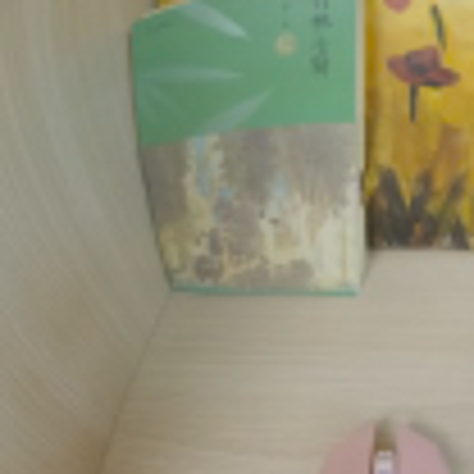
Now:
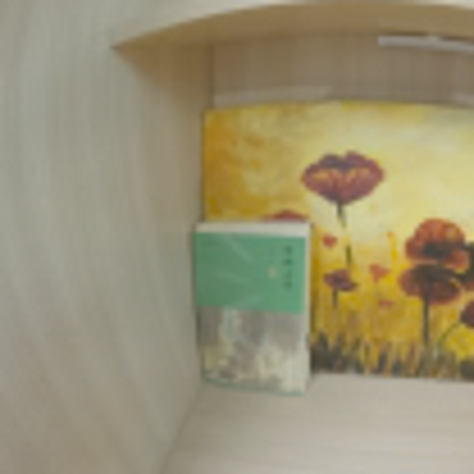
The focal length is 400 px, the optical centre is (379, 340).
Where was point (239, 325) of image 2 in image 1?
[221, 168]
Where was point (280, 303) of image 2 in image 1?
[304, 104]
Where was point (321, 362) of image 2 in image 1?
[387, 230]
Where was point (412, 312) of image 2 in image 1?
out of view
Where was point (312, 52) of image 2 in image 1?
out of view
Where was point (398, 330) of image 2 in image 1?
out of view
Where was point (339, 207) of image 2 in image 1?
out of view
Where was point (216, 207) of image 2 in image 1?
out of view
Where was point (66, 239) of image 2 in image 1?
out of view
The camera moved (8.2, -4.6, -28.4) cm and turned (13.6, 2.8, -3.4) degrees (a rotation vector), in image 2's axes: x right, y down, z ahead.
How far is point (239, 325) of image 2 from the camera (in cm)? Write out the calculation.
In image 1: (221, 168)
Lens distortion: too large to triangulate
Depth by eye ≈ 54.6 cm
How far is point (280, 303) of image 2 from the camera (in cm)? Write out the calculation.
In image 1: (304, 104)
Lens distortion: too large to triangulate
Depth by eye ≈ 52.9 cm
